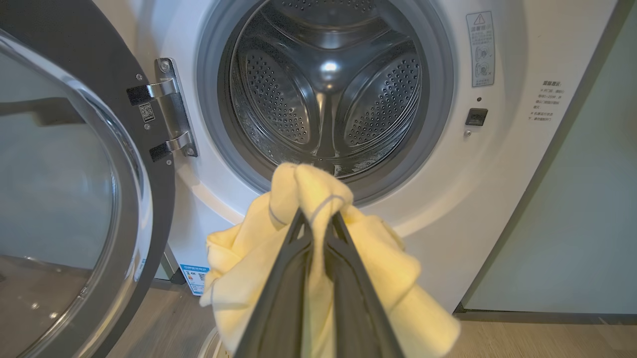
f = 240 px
**quick check: the spot at 162,196 or the spot at 552,321 closer to cam?
A) the spot at 162,196
B) the spot at 552,321**
A

**depth of the spot at 587,246
A) 83.5 centimetres
B) 17.3 centimetres
C) 38.0 centimetres
D) 183.3 centimetres**
C

**Looking at this photo, would you say the spot at 453,59 is nearer to the camera than the spot at 588,277?
A) No
B) Yes**
B

**From the camera's point of view, is the spot at 423,164 or the spot at 579,268 farther away?
A) the spot at 579,268
B) the spot at 423,164**
A

**How far are the spot at 579,268 and the spot at 588,277 from each other?
A) 4.2 centimetres
B) 9.1 centimetres**
A

**How much is the distance from the spot at 552,321 to the spot at 453,59?
A) 33.9 centimetres
B) 67.8 centimetres
C) 135.8 centimetres
D) 271.9 centimetres**
B

